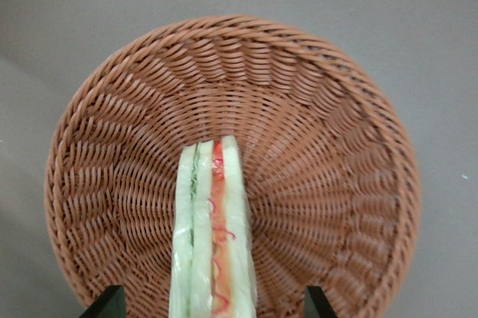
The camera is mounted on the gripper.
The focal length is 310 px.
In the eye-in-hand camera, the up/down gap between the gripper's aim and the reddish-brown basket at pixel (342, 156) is 6.5 cm up.
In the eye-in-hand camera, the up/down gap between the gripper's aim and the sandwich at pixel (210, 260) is 0.3 cm up.
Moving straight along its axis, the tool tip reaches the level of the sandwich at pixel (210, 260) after 3.6 cm.
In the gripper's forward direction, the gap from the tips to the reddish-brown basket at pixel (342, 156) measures 11.7 cm.
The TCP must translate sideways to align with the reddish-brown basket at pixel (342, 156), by 10.1 cm right.
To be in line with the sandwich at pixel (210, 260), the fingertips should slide 0.7 cm left.
